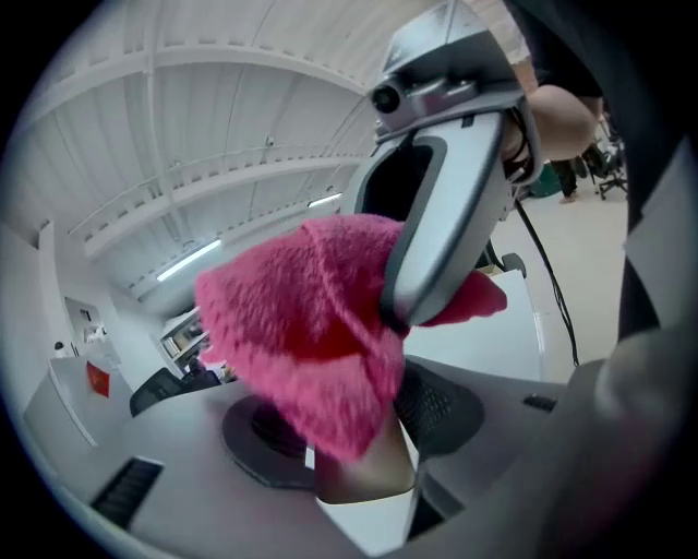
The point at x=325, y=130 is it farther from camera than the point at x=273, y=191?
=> No
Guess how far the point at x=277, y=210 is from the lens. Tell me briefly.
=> Maybe 3.49 meters.
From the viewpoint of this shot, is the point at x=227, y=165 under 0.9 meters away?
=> No
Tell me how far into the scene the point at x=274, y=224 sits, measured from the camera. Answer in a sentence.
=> The camera is 3.66 meters from the point at x=274, y=224.
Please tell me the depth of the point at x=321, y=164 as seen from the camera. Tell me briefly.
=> About 2.67 meters from the camera.
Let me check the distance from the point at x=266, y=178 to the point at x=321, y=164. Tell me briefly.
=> Roughly 1.03 meters.
